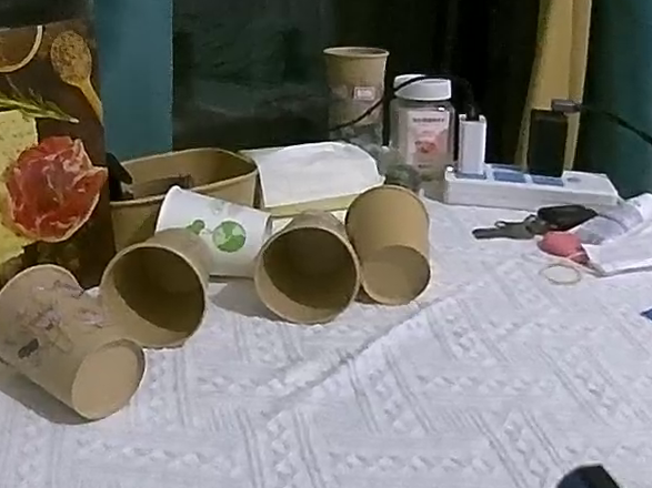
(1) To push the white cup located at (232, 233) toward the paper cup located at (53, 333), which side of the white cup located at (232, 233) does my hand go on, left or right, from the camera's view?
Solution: Right.
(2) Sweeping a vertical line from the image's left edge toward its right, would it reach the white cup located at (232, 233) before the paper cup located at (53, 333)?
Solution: No.
